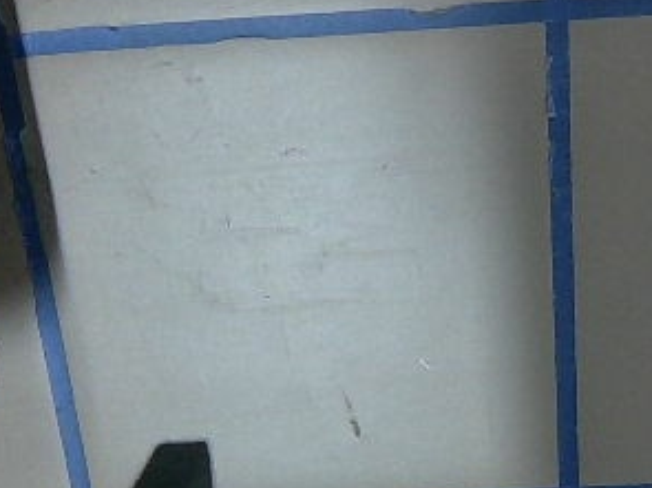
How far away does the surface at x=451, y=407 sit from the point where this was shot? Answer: approx. 0.488 metres
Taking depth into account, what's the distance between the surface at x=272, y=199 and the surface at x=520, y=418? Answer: approx. 0.156 metres
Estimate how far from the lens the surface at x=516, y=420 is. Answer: approx. 0.486 metres
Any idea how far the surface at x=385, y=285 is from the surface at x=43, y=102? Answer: approx. 0.168 metres
